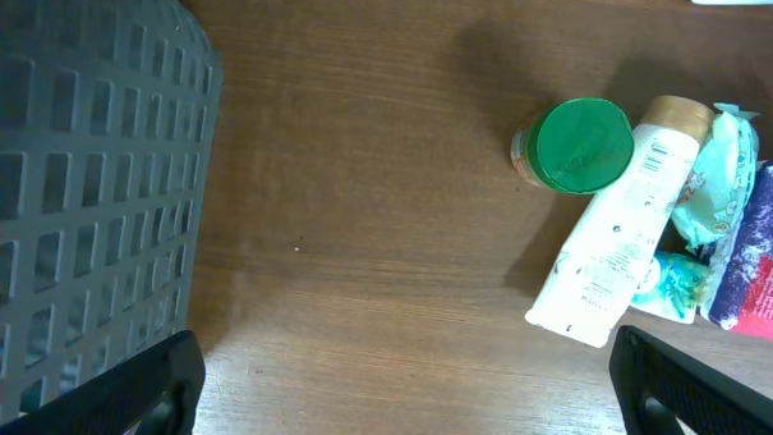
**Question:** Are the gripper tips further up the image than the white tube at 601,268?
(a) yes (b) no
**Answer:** b

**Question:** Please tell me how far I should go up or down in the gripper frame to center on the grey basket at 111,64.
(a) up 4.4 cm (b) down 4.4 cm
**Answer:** a

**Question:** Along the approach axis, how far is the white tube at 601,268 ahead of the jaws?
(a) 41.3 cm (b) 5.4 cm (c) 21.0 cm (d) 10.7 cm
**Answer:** c

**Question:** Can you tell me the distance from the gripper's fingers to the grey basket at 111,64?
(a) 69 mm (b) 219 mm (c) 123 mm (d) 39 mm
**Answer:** b

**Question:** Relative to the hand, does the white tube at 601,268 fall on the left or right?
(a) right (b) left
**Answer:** a

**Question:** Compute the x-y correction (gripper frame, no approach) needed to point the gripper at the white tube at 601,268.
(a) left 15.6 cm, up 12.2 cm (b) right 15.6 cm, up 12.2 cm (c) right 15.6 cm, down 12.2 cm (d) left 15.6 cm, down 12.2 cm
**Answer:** c

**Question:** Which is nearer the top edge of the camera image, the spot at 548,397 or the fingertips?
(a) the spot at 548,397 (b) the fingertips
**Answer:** b

